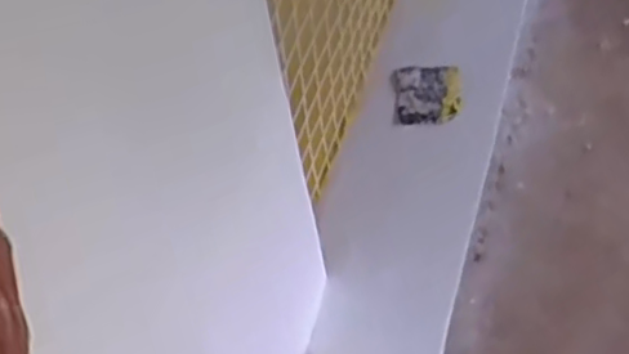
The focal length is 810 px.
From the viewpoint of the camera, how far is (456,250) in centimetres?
123.6

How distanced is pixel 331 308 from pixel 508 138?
1.097 meters

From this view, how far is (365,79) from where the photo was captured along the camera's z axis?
1442mm

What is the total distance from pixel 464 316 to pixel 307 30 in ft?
3.497

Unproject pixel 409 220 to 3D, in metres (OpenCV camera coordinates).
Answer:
(0.148, 0.068, 1.261)

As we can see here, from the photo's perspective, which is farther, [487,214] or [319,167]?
[487,214]

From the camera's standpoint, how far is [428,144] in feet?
4.387

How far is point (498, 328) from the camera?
193.8 centimetres

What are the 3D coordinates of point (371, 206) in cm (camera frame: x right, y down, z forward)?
(9.3, 4.8, 130.0)

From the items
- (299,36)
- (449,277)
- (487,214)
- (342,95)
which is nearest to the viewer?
(299,36)

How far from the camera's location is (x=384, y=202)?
1.299 meters

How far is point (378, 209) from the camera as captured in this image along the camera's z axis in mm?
1294

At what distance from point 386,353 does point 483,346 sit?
31.17 inches

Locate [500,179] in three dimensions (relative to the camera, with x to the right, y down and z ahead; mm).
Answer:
(507, 7, 2180)

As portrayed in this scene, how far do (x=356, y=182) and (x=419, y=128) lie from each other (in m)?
0.146

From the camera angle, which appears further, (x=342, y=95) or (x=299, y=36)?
(x=342, y=95)

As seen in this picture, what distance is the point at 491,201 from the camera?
216.6 cm

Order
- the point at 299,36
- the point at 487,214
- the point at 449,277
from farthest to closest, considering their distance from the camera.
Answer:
the point at 487,214 → the point at 449,277 → the point at 299,36

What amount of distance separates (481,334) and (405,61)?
2.604 ft

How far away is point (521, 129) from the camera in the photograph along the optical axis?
2.184 meters

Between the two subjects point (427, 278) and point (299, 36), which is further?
point (427, 278)

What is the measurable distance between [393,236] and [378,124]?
23.3cm

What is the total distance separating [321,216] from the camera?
4.371 ft
